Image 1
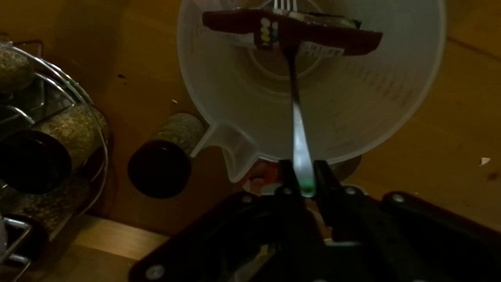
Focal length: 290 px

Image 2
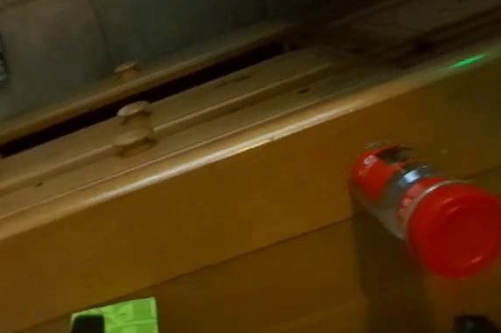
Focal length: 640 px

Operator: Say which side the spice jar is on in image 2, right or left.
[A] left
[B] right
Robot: [B]
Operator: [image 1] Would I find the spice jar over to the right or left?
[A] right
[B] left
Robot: [B]
